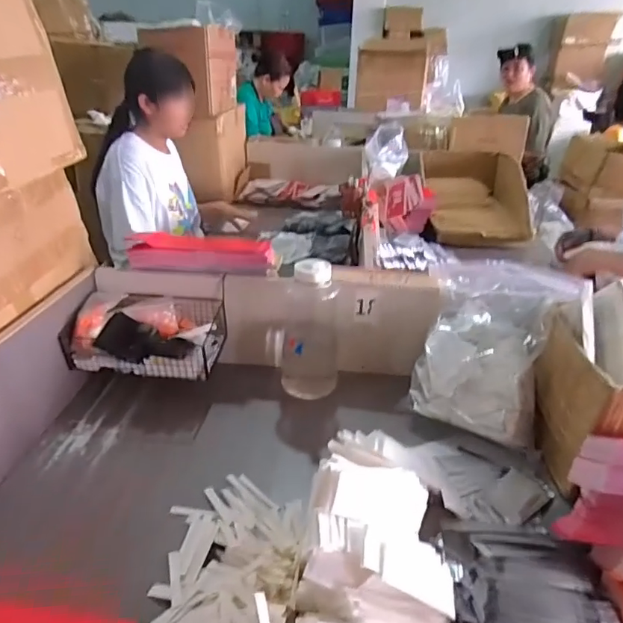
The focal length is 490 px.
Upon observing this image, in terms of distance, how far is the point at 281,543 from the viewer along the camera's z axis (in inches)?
23.84

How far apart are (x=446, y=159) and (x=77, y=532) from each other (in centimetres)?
190.8

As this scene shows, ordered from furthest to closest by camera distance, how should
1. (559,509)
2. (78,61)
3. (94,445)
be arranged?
(78,61), (94,445), (559,509)

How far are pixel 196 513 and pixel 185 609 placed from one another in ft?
0.49

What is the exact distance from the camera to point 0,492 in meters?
0.73

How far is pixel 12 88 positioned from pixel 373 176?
1.40 metres

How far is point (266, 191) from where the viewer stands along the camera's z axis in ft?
6.93

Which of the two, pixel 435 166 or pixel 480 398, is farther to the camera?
pixel 435 166

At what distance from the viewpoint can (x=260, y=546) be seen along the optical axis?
0.60m

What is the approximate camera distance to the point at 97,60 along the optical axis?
1.79 m

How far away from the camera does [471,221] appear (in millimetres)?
1835

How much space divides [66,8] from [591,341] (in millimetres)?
2259

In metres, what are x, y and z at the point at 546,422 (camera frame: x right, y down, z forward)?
(0.389, 0.184, 0.812)

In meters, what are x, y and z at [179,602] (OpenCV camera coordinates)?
(-0.156, 0.346, 0.572)

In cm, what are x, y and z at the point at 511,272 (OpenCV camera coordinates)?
(35.9, -6.9, 89.0)

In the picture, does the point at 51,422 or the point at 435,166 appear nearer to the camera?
the point at 51,422

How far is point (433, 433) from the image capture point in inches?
34.39

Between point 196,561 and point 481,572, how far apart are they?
1.159ft

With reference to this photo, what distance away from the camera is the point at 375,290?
0.96 meters

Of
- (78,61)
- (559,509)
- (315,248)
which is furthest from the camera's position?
(78,61)

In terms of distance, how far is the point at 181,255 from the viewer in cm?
98.1

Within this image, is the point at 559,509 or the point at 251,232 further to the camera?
the point at 251,232

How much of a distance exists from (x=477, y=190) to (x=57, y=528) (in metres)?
1.79
